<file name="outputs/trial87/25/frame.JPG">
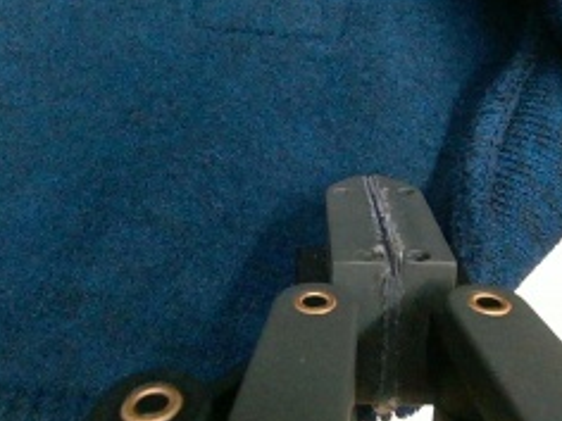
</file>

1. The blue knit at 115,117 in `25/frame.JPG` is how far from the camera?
approx. 13 centimeters
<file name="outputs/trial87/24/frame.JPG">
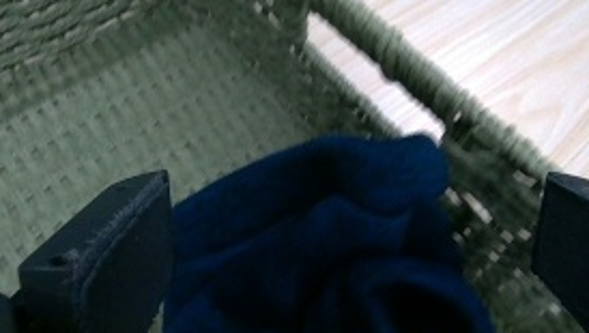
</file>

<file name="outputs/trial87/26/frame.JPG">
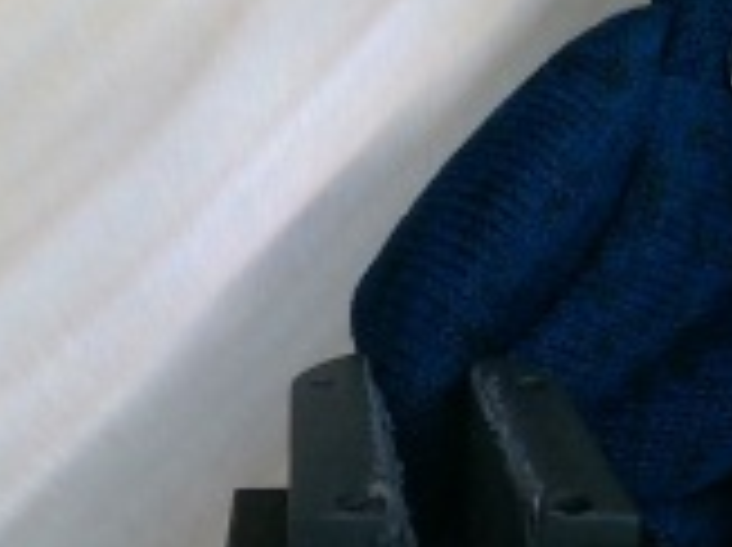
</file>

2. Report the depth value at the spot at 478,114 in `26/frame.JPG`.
approx. 16 centimeters
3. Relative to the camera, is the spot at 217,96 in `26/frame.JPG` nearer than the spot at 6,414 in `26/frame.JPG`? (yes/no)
no
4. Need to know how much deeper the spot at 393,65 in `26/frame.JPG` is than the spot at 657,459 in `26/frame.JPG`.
approx. 6 centimeters
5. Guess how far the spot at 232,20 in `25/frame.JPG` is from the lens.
approx. 14 centimeters
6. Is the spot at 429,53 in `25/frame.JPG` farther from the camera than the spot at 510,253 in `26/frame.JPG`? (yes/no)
yes
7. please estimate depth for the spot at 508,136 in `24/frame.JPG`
approx. 14 centimeters
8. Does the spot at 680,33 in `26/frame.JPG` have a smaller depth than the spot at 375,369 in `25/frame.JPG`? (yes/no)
no
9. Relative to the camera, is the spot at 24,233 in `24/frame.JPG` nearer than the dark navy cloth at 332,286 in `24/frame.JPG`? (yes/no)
no
